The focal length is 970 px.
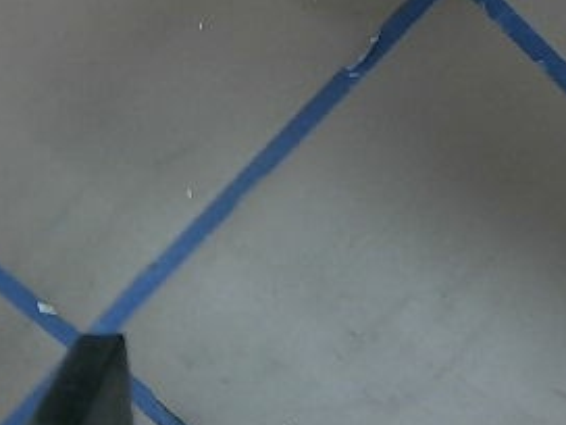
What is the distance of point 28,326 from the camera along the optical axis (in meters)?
0.450

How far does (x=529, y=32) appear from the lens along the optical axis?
41.7cm

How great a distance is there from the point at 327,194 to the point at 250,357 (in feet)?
0.271

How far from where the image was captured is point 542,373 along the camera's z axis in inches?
17.82

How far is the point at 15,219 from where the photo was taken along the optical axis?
0.439 m

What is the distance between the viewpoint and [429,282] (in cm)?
44.3

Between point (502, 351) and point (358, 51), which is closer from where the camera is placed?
point (358, 51)

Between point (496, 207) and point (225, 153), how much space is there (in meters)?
0.123

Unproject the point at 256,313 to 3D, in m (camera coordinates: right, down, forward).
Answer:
(-0.011, 0.045, 0.447)

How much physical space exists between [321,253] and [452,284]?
0.202 feet

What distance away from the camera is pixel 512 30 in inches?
16.41

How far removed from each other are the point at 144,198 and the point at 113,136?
3.1 centimetres

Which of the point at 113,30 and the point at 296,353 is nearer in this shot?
the point at 113,30

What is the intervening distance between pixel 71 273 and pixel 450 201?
0.172m

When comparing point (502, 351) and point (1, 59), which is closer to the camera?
point (1, 59)

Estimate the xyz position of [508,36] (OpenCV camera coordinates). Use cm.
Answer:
(9.9, -7.7, 41.7)

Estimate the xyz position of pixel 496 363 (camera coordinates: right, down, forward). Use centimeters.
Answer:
(9.9, 7.0, 45.2)

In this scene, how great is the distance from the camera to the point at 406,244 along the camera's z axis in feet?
1.441

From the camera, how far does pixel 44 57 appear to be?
423mm

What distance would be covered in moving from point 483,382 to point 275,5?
19.7 centimetres

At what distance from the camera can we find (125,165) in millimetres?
433
